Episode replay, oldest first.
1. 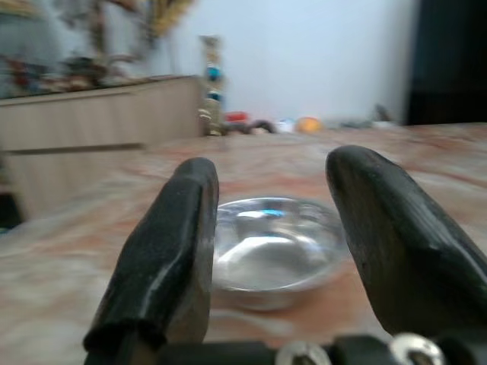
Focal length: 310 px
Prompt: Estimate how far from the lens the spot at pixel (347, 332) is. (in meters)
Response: 0.22m

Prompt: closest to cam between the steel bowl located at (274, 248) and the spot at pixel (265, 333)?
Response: The spot at pixel (265, 333)

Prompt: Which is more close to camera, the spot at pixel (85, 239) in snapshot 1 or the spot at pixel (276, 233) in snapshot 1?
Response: The spot at pixel (276, 233) in snapshot 1

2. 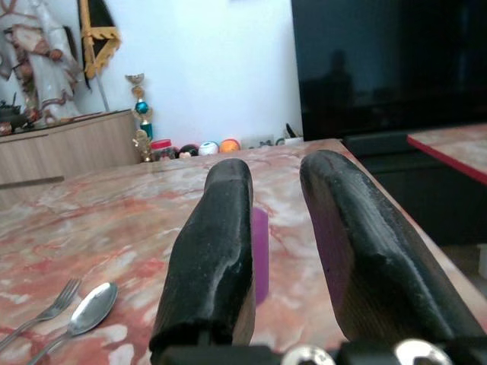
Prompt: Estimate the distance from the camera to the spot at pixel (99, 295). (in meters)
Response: 0.33m

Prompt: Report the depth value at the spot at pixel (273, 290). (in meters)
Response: 0.32m

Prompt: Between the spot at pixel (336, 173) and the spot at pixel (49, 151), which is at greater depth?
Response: The spot at pixel (49, 151)

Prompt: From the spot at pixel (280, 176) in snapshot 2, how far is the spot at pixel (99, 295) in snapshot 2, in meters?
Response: 0.44m

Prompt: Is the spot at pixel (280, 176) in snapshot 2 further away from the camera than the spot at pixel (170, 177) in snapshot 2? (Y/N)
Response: N

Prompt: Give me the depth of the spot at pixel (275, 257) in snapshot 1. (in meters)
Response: 0.31m

